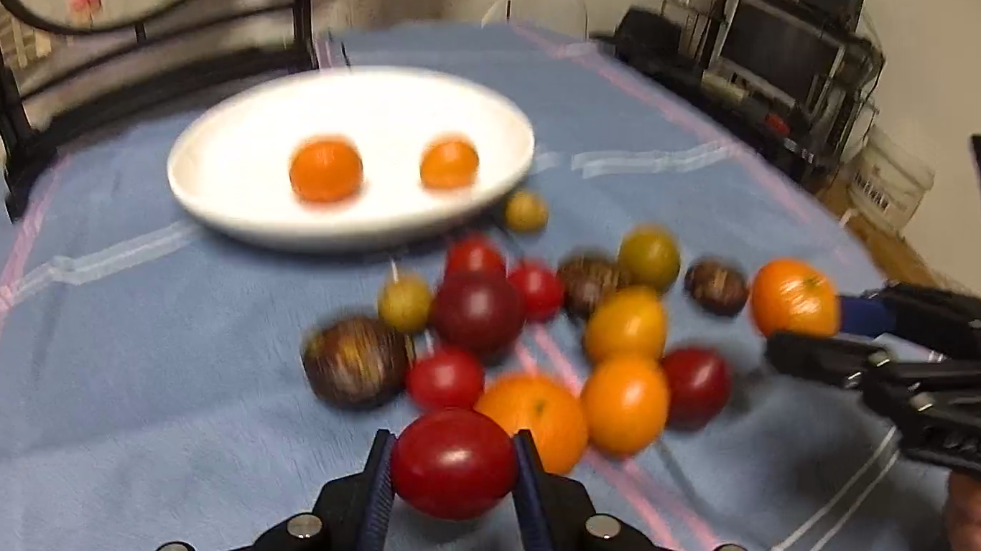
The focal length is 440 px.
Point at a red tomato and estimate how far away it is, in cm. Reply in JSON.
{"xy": [454, 464], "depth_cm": 10.0}
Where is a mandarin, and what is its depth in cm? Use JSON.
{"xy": [795, 297], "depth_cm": 13.0}
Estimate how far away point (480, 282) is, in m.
0.184
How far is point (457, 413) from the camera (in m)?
0.111
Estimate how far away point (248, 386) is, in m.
0.180
